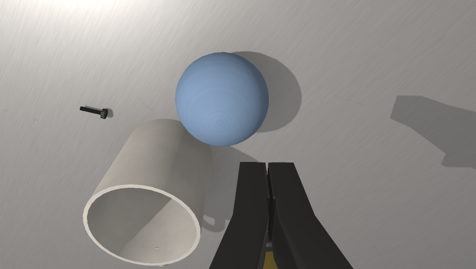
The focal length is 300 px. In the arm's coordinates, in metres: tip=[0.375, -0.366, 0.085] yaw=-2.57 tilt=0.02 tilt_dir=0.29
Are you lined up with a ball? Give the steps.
Ball: pixel (222, 99)
Where the gripper would land: (253, 47)
Offset right in the image ≈ -0.022 m
Offset up in the image ≈ -0.016 m
Image right, in the arm's axes = (cos(yaw), sin(yaw)) = (cos(-2.57), sin(-2.57)) = (-0.841, -0.541)
Image up, in the arm's axes = (-sin(yaw), cos(yaw)) = (0.541, -0.841)
Move = offset right × image right + offset up × image up = -0.022 × (-0.841, -0.541) + (-0.016) × (0.541, -0.841) = (0.010, 0.025) m
Target = tip + move = (0.375, -0.366) + (0.010, 0.025) = (0.385, -0.341) m
Distance to move = √(0.010² + 0.025²) = 0.027 m
Lined up (within 0.02 m)? 0.027 ≥ 0.02, so no
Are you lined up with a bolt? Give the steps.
Bolt: pixel (101, 112)
Where the gripper would land: (253, 47)
Offset right in the image ≈ -0.139 m
Offset up in the image ≈ -0.061 m
Image right, in the arm's axes = (cos(yaw), sin(yaw)) = (cos(-2.57), sin(-2.57)) = (-0.841, -0.541)
Image up, in the arm's axes = (-sin(yaw), cos(yaw)) = (0.541, -0.841)
Move = offset right × image right + offset up × image up = -0.139 × (-0.841, -0.541) + (-0.061) × (0.541, -0.841) = (0.084, 0.127) m
Target = tip + move = (0.375, -0.366) + (0.084, 0.127) = (0.459, -0.239) m
Distance to move = √(0.084² + 0.127²) = 0.152 m
Lined up (within 0.02 m)? 0.152 ≥ 0.02, so no
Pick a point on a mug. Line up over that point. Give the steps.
Mug: pixel (147, 212)
Where the gripper would land: (253, 47)
Offset right in the image ≈ -0.099 m
Offset up in the image ≈ -0.153 m
Image right, in the arm's axes = (cos(yaw), sin(yaw)) = (cos(-2.57), sin(-2.57)) = (-0.841, -0.541)
Image up, in the arm's axes = (-sin(yaw), cos(yaw)) = (0.541, -0.841)
Move = offset right × image right + offset up × image up = -0.099 × (-0.841, -0.541) + (-0.153) × (0.541, -0.841) = (0.000, 0.182) m
Target = tip + move = (0.375, -0.366) + (0.000, 0.182) = (0.375, -0.184) m
Distance to move = √(0.000² + 0.182²) = 0.182 m
Lined up before moving (within 0.02 m)? 0.182 ≥ 0.02, so no
